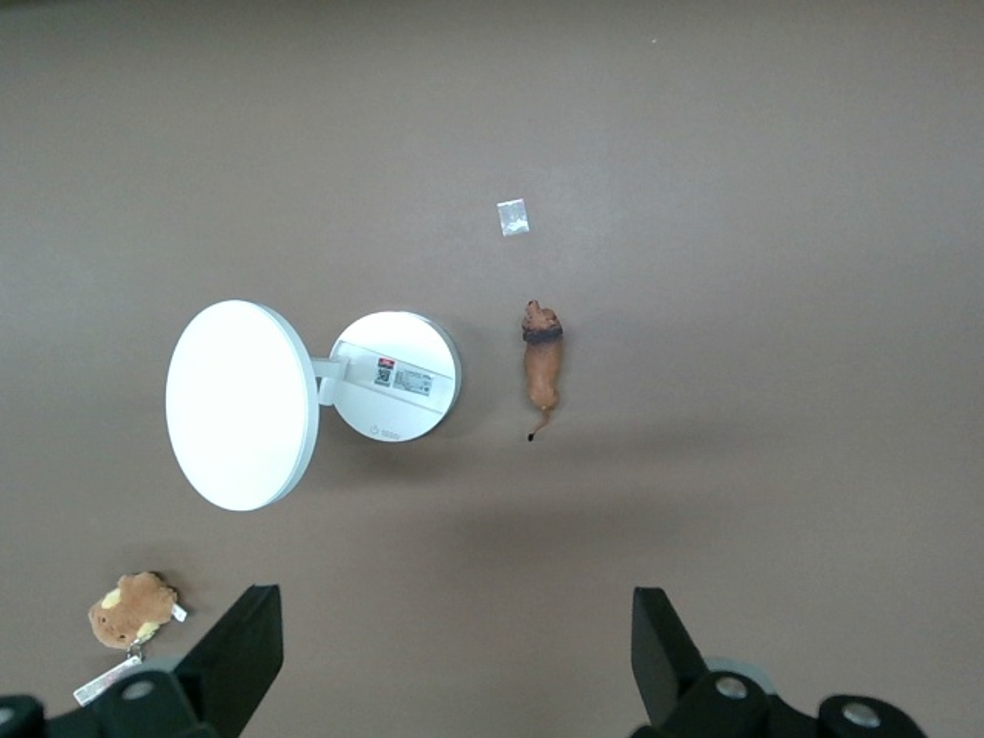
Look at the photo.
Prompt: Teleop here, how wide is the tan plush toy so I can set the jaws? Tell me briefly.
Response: Looks like 0.058 m.

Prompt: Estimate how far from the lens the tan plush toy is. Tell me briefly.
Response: 0.579 m.

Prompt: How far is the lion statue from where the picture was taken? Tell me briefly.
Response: Depth: 0.501 m.

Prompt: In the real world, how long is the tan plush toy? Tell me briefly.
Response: Roughly 0.082 m.

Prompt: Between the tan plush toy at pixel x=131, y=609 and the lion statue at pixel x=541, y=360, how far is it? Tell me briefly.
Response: Approximately 0.471 m.

